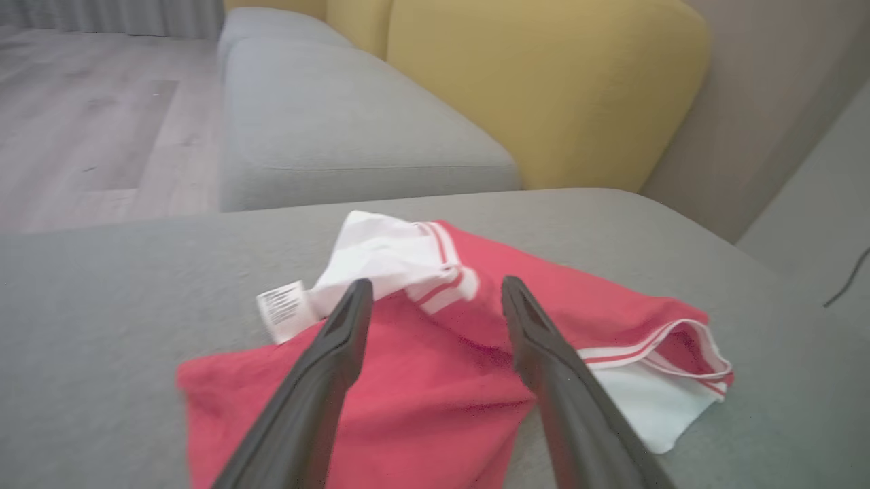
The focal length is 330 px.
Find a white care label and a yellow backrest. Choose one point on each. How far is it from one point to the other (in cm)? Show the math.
White care label: at (288, 314), depth ≈ 19.2 cm
Yellow backrest: at (572, 73), depth ≈ 62.7 cm
Offset across the image ≈ 52.1 cm
Depth offset = 62.7 - 19.2 = 43.5 cm
Distance = sqrt(offset across the image^2 + depth offset^2) = sqrt(52.1^2 + 43.5^2) = 67.9 cm
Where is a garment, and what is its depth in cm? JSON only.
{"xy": [439, 401], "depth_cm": 15.7}
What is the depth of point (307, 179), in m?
0.511
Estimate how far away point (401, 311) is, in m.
0.204
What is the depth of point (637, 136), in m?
0.681
